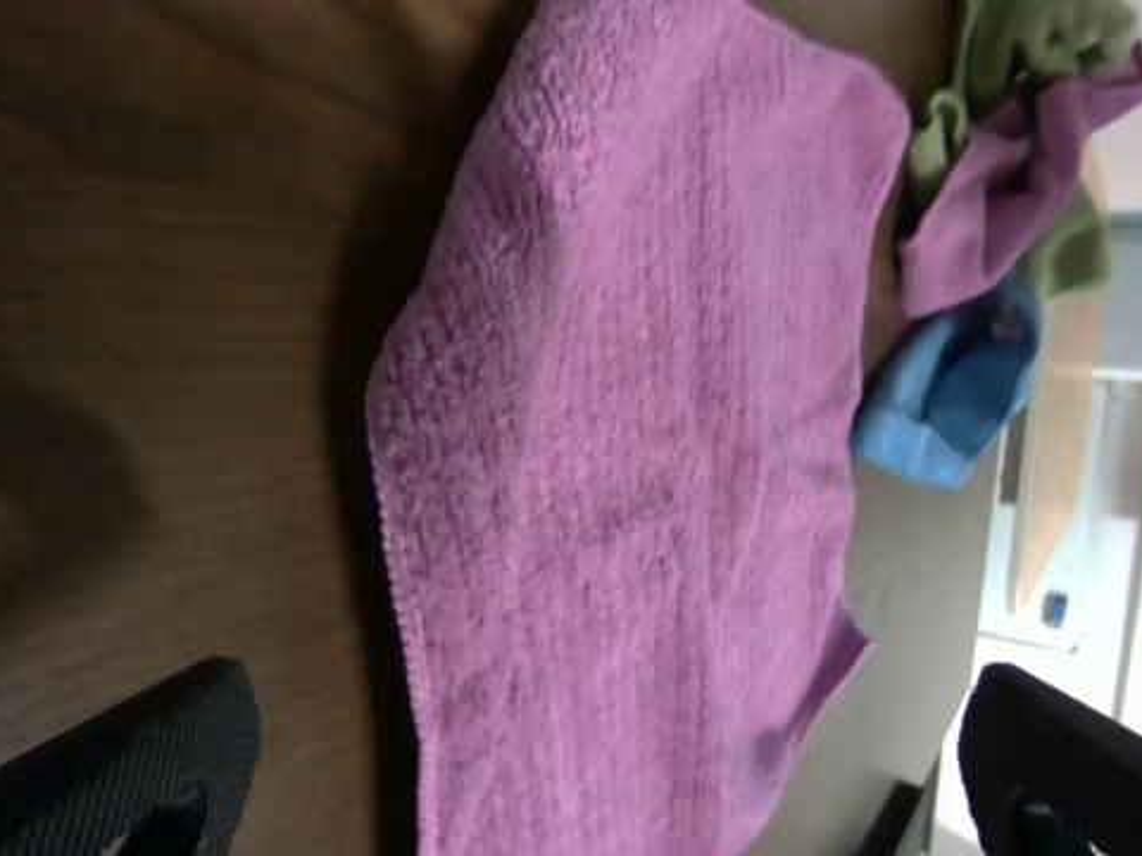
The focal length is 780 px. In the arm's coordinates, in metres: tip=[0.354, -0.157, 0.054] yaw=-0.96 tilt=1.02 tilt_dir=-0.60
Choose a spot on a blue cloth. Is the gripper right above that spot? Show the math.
Blue cloth: at (955, 388)
Going straight down, the gripper lands at: (273, 592)
Gap right in the picture ≈ 0.434 m
Gap up in the picture ≈ 0.004 m
Picture right, in the arm's axes = (cos(yaw), sin(yaw)) = (cos(-0.96), sin(-0.96)) = (0.574, -0.819)
Picture up, in the arm's axes = (-sin(yaw), cos(yaw)) = (0.819, 0.574)
Move = gap right × picture right + gap up × picture up = 0.434 × (0.574, -0.819) + 0.004 × (0.819, 0.574) = (0.252, -0.353) m
New position = tip + move = (0.354, -0.157) + (0.252, -0.353) = (0.606, -0.510) m
Distance to move = √(0.252² + (-0.353)²) = 0.434 m
Lined up (within 0.02 m)? 0.434 ≥ 0.02, so no
